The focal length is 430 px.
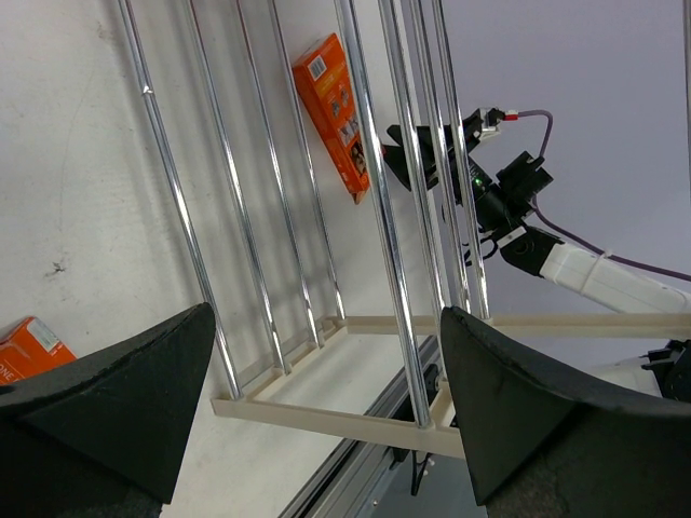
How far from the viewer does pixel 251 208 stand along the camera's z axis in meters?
0.410

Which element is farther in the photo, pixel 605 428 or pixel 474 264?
pixel 474 264

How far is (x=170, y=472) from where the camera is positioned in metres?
0.111

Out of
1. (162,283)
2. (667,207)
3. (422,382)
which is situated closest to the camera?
(422,382)

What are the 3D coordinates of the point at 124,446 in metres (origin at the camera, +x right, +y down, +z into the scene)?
(-0.046, 0.039, 0.089)

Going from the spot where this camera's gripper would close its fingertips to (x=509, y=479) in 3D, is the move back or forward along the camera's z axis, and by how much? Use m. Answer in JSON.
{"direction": "back", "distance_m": 0.061}

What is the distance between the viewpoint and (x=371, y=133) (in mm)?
222

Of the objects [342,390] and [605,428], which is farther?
[342,390]

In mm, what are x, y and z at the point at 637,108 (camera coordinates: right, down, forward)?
(497, -263, 709)

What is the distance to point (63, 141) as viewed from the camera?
0.270 meters

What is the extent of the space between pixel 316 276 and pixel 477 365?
391 millimetres

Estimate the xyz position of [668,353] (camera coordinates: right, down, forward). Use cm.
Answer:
(39.8, 11.0, 51.3)

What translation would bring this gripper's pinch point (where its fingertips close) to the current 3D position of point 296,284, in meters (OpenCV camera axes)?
(-0.046, 0.005, 0.311)

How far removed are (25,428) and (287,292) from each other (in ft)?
1.267

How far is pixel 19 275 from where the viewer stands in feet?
0.804

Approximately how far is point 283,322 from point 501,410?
0.360 m

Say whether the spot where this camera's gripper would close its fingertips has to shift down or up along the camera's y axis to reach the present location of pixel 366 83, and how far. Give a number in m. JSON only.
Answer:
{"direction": "up", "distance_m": 0.110}

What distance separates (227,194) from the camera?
386mm

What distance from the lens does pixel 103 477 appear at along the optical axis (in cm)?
8.1

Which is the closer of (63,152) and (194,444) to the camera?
(63,152)

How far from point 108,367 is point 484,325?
94 mm

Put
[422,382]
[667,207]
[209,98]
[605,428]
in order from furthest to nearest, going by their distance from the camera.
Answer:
1. [667,207]
2. [209,98]
3. [422,382]
4. [605,428]

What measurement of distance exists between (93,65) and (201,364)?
261 millimetres

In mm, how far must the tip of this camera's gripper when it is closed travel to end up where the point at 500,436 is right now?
72

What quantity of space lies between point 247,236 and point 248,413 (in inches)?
5.84

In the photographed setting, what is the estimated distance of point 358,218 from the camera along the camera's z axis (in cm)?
58.5

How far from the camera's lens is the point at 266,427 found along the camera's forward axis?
408 mm
